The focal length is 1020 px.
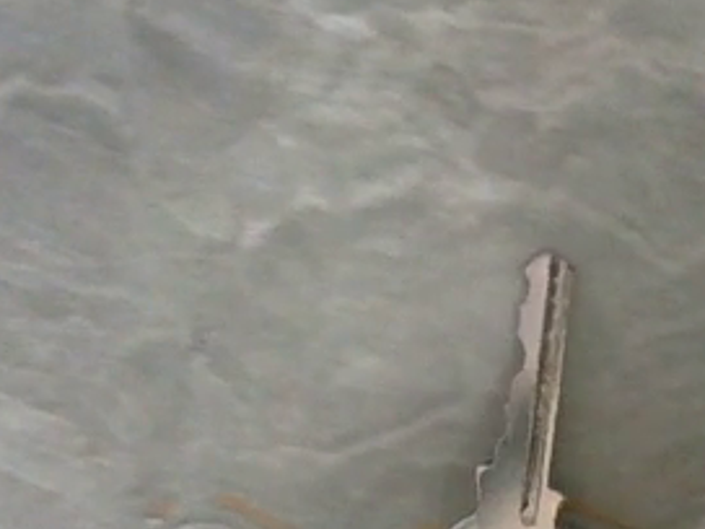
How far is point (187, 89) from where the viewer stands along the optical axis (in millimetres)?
98

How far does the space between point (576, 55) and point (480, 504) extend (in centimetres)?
4.2

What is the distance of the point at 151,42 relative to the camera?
9.8 centimetres

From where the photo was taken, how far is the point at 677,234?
3.44 inches

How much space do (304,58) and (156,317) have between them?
0.093 feet

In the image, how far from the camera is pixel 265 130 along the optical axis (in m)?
0.10

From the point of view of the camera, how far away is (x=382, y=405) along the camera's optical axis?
9.6 cm

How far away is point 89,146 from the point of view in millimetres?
101

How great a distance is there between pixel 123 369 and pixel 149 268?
10mm

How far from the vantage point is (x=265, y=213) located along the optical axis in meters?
0.10

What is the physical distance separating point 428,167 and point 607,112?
0.055 feet

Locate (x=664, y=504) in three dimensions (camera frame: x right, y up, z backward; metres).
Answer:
(0.029, -0.022, -0.090)

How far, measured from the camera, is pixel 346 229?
0.10 m

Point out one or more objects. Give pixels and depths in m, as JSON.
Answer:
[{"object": "key", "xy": [527, 439], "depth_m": 0.091}]

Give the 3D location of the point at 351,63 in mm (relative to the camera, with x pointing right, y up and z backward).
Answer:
(0, 18, -94)
